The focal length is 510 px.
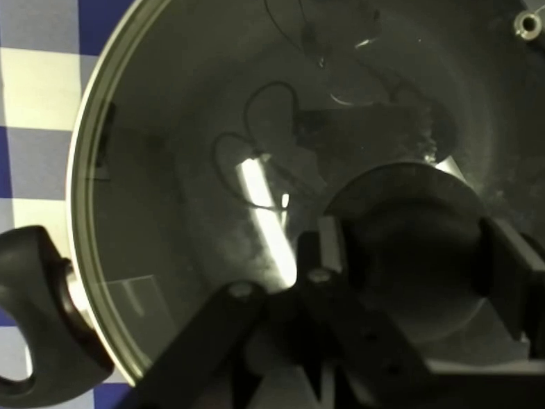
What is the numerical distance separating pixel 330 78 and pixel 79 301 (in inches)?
5.57

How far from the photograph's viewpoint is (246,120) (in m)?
0.197

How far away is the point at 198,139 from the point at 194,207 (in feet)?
0.090

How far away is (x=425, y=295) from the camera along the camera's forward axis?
5.93 inches

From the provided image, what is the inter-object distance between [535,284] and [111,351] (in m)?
0.161

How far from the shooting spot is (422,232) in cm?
14.9

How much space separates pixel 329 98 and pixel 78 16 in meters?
0.164

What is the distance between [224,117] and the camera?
198mm

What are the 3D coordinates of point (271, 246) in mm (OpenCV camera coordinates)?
(0, 17, 206)

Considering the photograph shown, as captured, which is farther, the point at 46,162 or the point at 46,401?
the point at 46,162

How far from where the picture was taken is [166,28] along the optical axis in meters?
0.190

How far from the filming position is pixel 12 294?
0.709 ft

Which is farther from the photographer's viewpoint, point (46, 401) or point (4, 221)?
point (4, 221)

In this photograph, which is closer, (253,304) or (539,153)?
(253,304)

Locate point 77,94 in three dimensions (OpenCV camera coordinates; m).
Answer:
(-0.108, -0.062, 0.294)

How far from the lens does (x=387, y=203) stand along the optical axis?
0.157m

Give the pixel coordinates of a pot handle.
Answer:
[20, 331]

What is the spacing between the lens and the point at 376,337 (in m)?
0.095
